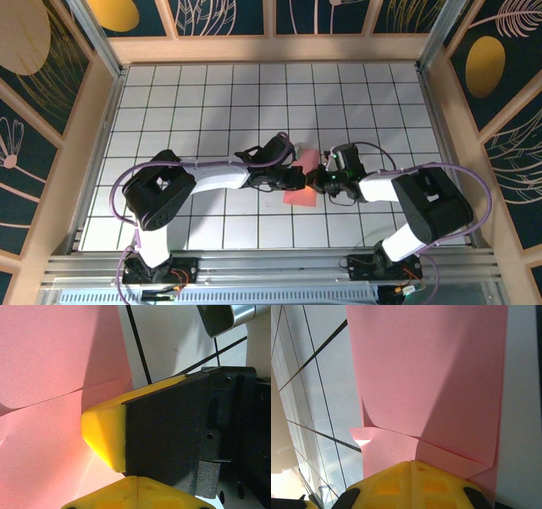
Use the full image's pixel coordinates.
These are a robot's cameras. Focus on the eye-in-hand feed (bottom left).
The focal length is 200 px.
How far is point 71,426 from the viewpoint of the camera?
0.112 meters

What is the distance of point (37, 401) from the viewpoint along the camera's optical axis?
0.328 feet

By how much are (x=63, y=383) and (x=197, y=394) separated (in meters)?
0.071

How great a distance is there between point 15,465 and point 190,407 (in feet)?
0.290

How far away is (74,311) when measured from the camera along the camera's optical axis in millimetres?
109

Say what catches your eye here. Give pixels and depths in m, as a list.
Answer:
- salmon-pink sheet [37,344]: 0.099 m

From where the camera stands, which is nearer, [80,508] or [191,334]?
[80,508]

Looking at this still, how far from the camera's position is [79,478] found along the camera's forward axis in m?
0.117

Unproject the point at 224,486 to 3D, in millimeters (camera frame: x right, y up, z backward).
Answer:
(44, -39, -96)

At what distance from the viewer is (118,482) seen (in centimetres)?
8.2

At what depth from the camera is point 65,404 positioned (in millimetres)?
109

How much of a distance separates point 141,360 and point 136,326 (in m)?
0.022

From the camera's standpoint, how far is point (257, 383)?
85mm

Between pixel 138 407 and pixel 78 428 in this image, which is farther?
pixel 78 428

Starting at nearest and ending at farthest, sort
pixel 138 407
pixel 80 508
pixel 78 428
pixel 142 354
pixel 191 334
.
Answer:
pixel 80 508 → pixel 138 407 → pixel 78 428 → pixel 142 354 → pixel 191 334

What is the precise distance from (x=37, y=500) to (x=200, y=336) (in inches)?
7.13

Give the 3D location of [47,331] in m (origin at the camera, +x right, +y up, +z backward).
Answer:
(-0.045, 0.039, -0.101)

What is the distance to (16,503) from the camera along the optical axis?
96 millimetres
